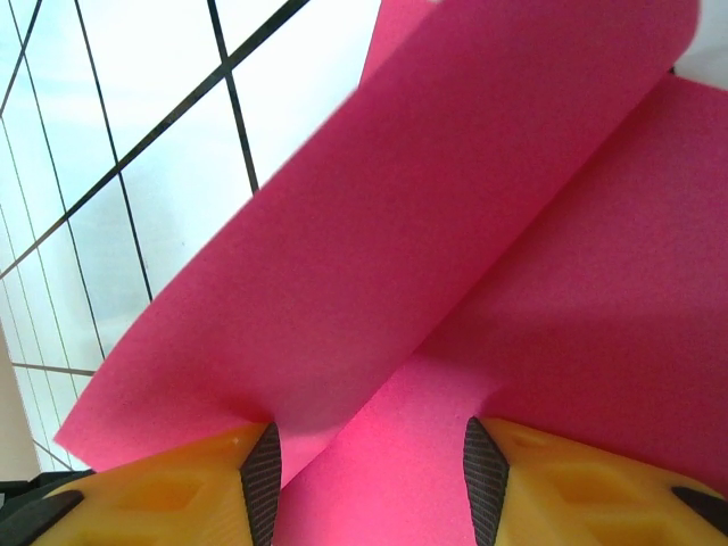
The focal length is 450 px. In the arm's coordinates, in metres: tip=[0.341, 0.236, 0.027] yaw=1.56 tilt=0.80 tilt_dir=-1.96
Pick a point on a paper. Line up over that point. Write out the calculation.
Paper: pixel (324, 283)
Spot straight below the gripper: (403, 425)
Error right in the picture ≈ 0.002 m
Error up in the picture ≈ 0.036 m
Picture right, in the arm's axes = (cos(yaw), sin(yaw)) = (cos(1.56), sin(1.56)) = (0.011, 1.000)
Picture up, in the arm's axes = (-sin(yaw), cos(yaw)) = (-1.000, 0.011)
Move = error right × picture right + error up × picture up = 0.002 × (0.011, 1.000) + 0.036 × (-1.000, 0.011) = (-0.036, 0.002) m
Goal = tip + move = (0.341, 0.236) + (-0.036, 0.002) = (0.305, 0.238) m
Length of the move = √((-0.036)² + 0.002²) = 0.036 m
Lined up before moving (within 0.02 m)? 0.036 ≥ 0.02, so no
